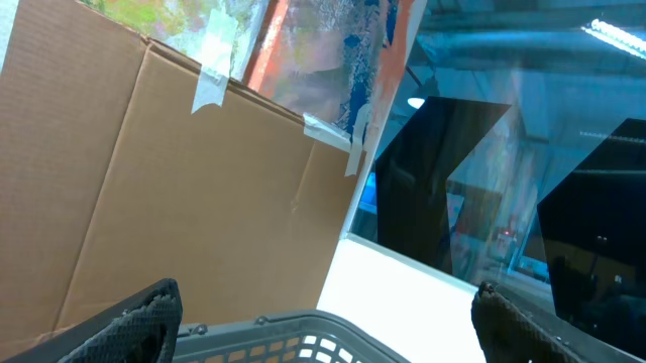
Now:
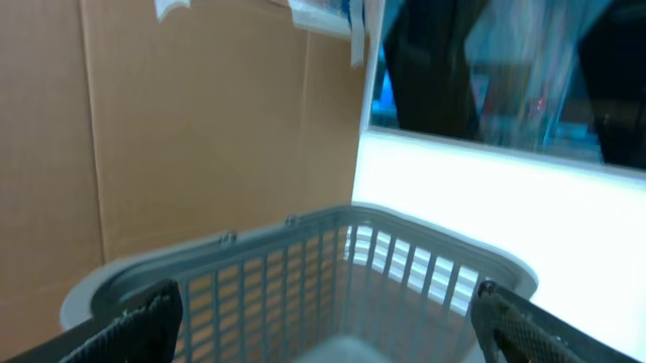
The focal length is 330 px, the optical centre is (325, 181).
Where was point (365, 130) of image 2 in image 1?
[345, 238]
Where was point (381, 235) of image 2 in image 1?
[342, 352]
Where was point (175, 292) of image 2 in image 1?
on the gripper
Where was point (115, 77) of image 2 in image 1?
[138, 152]
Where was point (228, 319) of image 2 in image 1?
out of view
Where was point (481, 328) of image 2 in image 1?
on the gripper
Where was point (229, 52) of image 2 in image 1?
[243, 148]
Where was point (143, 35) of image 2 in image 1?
[175, 123]
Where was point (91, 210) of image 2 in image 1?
[66, 269]
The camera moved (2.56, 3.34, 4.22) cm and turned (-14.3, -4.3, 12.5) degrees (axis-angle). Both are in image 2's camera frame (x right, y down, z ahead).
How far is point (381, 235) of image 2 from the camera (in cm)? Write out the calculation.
In image 1: (342, 352)
Lens distortion: small
With the camera's turn undone = (342, 352) rotated by (14.3, 4.3, -12.5) degrees = (390, 250)
Parallax in y = 250 − 235 = 15 px
Pixels from centre = 250 − 181 = 69 px
Depth = (focal length × move down − pixels from centre × move ahead) / parallax = (330 × 3.34 − 69 × 4.22) / 15 = (1102.2 − 291.18) / 15 = 811.02 / 15 = 54.1 cm
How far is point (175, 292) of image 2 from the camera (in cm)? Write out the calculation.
In image 1: it moves with the camera, so can't triangulate
Estimated depth ≈ 9.4 cm
